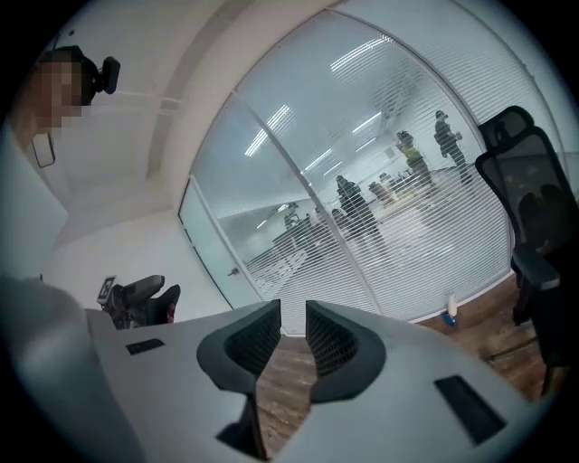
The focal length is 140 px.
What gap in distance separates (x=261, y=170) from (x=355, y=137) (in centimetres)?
58.4

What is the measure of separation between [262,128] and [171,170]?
63.72 inches

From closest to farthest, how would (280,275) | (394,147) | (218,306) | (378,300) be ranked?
(394,147)
(378,300)
(280,275)
(218,306)

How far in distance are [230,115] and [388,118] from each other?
1.060 meters

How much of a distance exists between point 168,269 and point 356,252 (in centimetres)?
212.8

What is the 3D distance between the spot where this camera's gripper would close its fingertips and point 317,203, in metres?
0.682

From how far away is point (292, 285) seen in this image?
1007 millimetres

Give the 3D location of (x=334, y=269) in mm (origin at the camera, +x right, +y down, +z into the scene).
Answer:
(263, 233, 807)

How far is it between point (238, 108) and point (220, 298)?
2.146 m

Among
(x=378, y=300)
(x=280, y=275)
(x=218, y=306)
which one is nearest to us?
(x=378, y=300)

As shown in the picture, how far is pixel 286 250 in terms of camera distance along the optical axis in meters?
0.932

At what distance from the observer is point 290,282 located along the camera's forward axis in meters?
1.007

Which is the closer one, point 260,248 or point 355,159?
point 355,159

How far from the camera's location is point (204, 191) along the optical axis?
119.0cm

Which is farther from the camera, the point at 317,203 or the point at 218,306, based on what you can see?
the point at 218,306

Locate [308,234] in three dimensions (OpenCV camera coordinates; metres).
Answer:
(0.104, 0.020, 0.820)

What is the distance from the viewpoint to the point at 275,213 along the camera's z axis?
88.6cm

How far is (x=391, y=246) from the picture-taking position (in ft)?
2.037

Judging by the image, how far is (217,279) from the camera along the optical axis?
1.611 metres

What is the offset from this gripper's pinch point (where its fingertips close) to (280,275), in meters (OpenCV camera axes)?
(-0.085, 0.292, 0.930)

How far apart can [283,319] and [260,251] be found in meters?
0.754

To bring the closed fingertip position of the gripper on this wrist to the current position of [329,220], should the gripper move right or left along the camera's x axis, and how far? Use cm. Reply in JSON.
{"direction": "right", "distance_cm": 21.7}

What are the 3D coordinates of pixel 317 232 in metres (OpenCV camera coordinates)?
(0.149, 0.009, 0.792)

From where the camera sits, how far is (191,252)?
1.659m

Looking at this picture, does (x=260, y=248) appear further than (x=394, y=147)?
Yes

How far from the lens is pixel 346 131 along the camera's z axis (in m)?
0.564

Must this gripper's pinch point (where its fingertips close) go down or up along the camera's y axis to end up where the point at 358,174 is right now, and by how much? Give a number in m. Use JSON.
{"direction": "up", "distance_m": 0.332}
